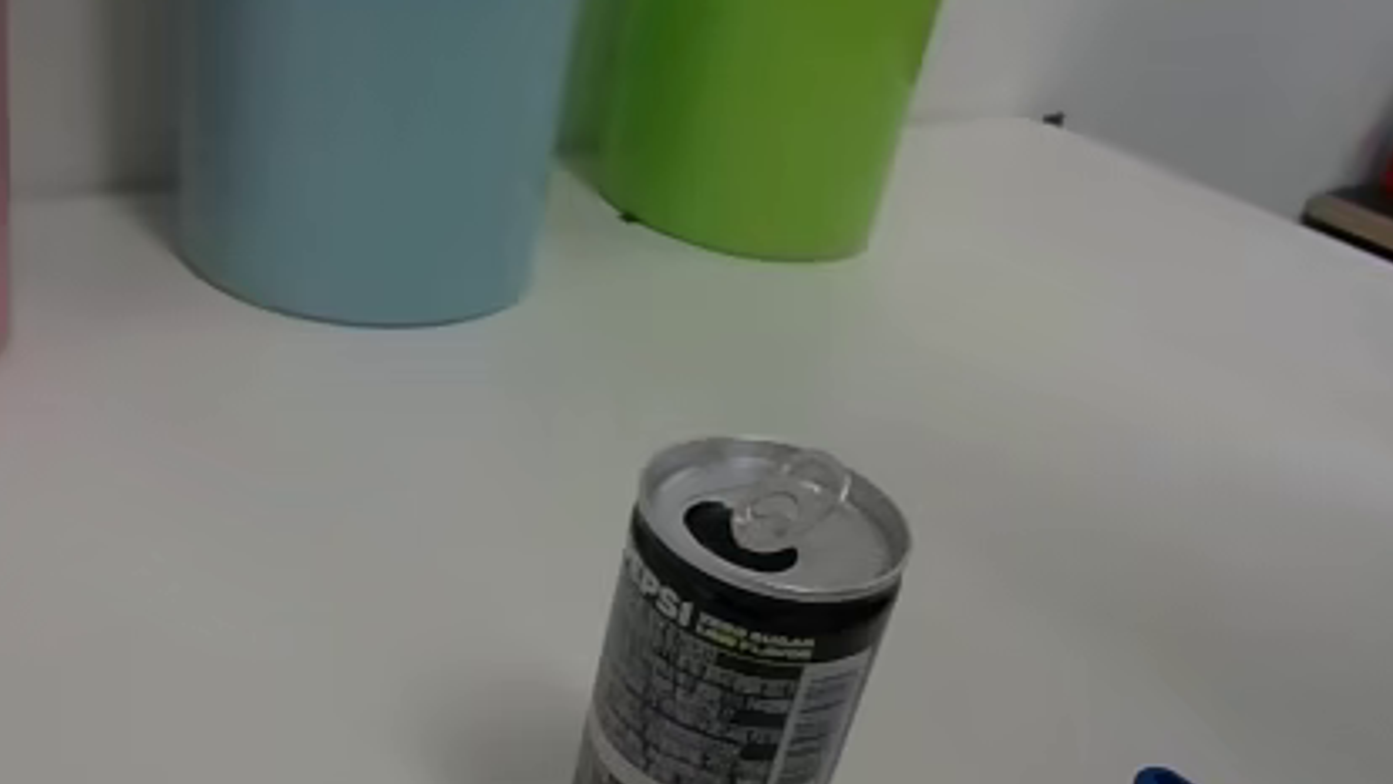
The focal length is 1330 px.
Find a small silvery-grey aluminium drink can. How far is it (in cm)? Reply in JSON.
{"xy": [745, 624], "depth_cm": 23.3}
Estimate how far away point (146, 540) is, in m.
0.375
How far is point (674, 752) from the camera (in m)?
0.249
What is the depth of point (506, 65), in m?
0.483
